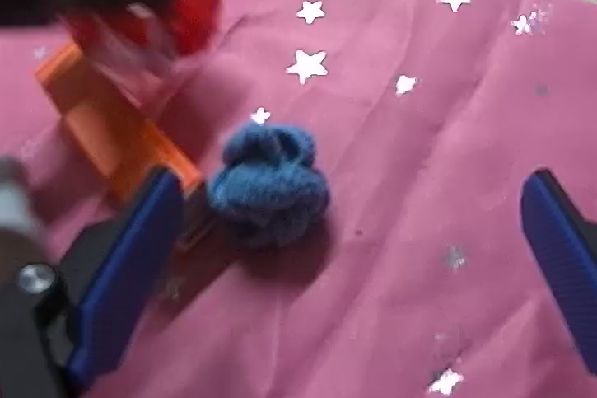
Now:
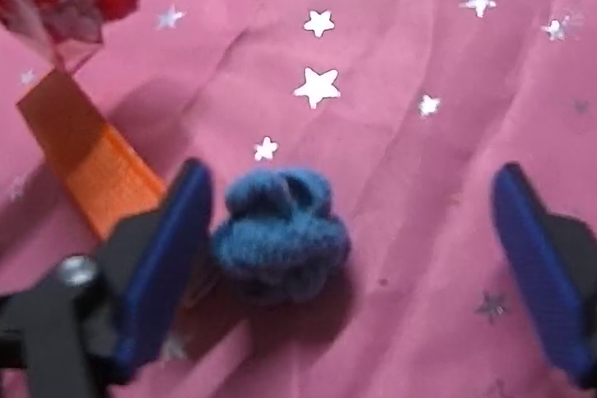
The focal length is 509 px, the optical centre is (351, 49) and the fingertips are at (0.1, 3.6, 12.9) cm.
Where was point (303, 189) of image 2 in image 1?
[291, 142]
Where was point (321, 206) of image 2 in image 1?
[306, 157]
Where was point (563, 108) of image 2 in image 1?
[526, 91]
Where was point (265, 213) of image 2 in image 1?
[257, 160]
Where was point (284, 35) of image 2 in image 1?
[279, 21]
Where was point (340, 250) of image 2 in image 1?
[321, 199]
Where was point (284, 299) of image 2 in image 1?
[270, 242]
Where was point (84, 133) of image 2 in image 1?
[97, 99]
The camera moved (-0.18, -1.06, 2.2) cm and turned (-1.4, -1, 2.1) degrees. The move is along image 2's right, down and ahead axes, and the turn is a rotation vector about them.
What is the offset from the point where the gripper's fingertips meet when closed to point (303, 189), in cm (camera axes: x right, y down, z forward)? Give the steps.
Match in image 1: (291, 142)
Lens distortion: small
Corrected for the turn = (291, 142) rotated by (1.4, 1, -2.1) degrees = (303, 131)
Shift in y = 131 - 189 = -58 px
Pixels from centre = 131 - 49 = 82 px
Depth = (focal length * move down - pixels from centre * move ahead) / shift = (509 * (-1.06) - 82 * 2.2) / (-58) = (-539.54 - 180.4) / (-58) = -719.94 / (-58) = 12.4 cm
Right of the camera = (x - centre x) * depth / focal length = (303 - 351) * 12.4 / 509 = -1.2 cm
Down from the camera = (y - centre y) * depth / focal length = (189 - 49) * 12.4 / 509 = 3.4 cm
Offset = (right, down, depth) - fingertips = (-1.2, 3.4, 12.4) - (0.1, 3.6, 12.9) = (-1.3, -0.2, -0.5) cm
Between the fingers? yes
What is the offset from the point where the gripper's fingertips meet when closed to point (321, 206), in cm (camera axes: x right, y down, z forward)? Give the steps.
Match in image 1: (306, 157)
Lens distortion: small
Corrected for the turn = (306, 157) rotated by (1.4, 1, -2.1) degrees = (319, 145)
Shift in y = 145 - 206 = -61 px
Pixels from centre = 145 - 49 = 96 px
Depth = (focal length * move down - pixels from centre * move ahead) / shift = (509 * (-1.06) - 96 * 2.2) / (-61) = (-539.54 - 211.2) / (-61) = -750.74 / (-61) = 12.3 cm
Right of the camera = (x - centre x) * depth / focal length = (321 - 351) * 12.3 / 509 = -0.7 cm
Down from the camera = (y - centre y) * depth / focal length = (206 - 49) * 12.3 / 509 = 3.8 cm
Offset = (right, down, depth) - fingertips = (-0.7, 3.8, 12.3) - (0.1, 3.6, 12.9) = (-0.8, 0.2, -0.6) cm
Between the fingers? yes
